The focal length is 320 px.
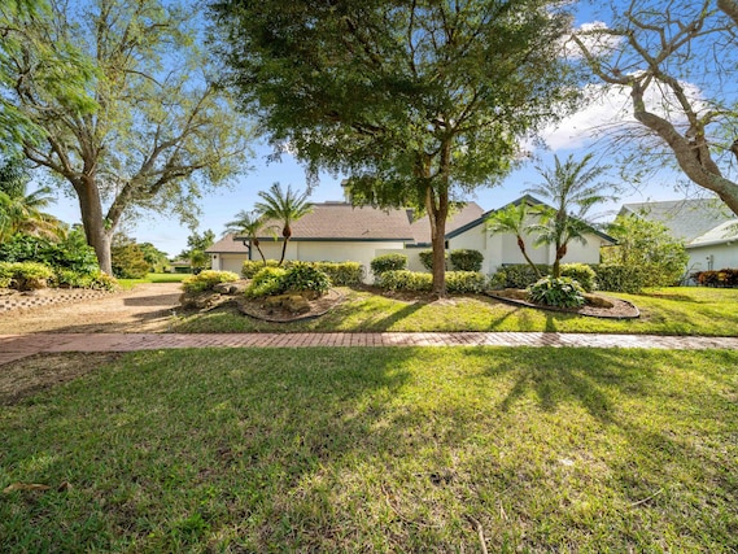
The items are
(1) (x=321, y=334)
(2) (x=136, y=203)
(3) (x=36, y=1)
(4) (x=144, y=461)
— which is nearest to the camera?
(4) (x=144, y=461)

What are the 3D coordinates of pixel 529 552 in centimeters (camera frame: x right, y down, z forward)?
(91, 156, 178)

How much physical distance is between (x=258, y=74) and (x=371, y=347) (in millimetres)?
6428

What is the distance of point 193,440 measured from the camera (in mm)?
2857

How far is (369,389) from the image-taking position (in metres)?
3.98

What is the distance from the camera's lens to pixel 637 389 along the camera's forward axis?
402 cm

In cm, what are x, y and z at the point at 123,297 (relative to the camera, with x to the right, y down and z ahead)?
(-1017, 86, 1322)

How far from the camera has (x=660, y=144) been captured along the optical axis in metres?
9.00

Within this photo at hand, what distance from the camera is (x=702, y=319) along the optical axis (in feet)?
26.7

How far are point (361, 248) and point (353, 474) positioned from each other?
1665 centimetres

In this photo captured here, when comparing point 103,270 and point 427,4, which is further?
point 103,270

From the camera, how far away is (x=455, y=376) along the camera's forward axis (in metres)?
4.44

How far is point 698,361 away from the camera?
5203 millimetres

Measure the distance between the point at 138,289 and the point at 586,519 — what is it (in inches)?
756

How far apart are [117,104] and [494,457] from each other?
59.2 feet

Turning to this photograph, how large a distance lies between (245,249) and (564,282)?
65.6 ft

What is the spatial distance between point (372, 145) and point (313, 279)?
4.43 metres

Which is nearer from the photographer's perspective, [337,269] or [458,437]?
[458,437]

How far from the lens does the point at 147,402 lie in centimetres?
367

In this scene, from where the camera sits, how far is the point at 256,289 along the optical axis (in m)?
9.55

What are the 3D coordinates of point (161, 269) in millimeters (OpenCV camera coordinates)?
(-26593, -993, 40786)

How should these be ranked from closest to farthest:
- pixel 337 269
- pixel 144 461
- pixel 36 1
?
pixel 144 461 → pixel 36 1 → pixel 337 269
